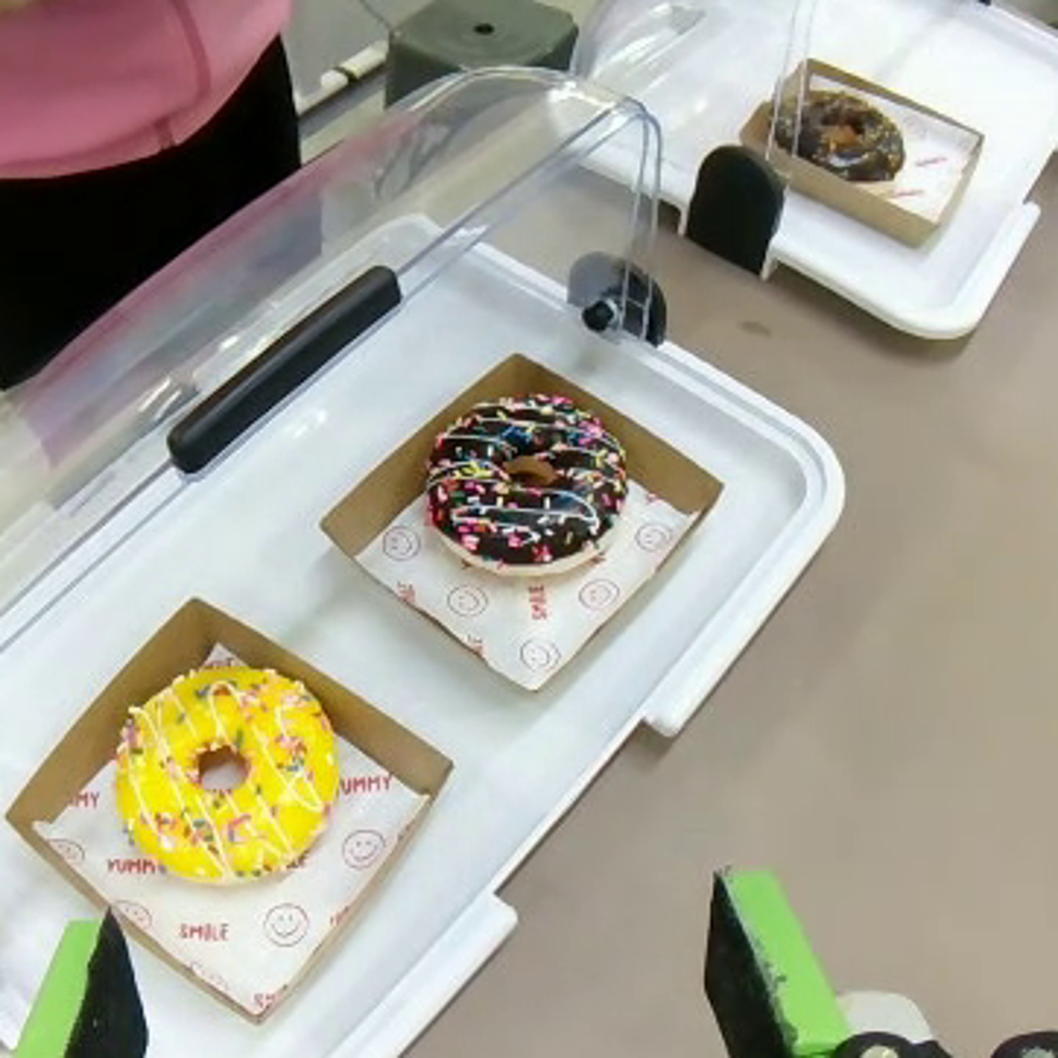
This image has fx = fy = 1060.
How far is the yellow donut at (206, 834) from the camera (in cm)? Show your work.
Real span ≈ 9.1 cm
Edge pixels: (118, 774), (337, 774)
Apparent span = 337 − 118 = 219 px
Depth = focal length × real span / apparent span = 1060 × 9.1 / 219 = 44.0 cm
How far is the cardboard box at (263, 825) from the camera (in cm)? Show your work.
Real span ≈ 14.3 cm
Edge pixels: (96, 697), (363, 902)
Apparent span = √((363 − 96)² + (902 − 697)²) = 337 px
Depth = focal length × real span / apparent span = 1060 × 14.3 / 337 = 45.0 cm
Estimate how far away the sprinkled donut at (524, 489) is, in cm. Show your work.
Real span ≈ 9.1 cm
Edge pixels: (428, 485), (626, 485)
Apparent span = 626 − 428 = 198 px
Depth = focal length × real span / apparent span = 1060 × 9.1 / 198 = 48.7 cm
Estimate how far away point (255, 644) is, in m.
0.456
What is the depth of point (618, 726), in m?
0.443
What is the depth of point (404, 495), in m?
0.502
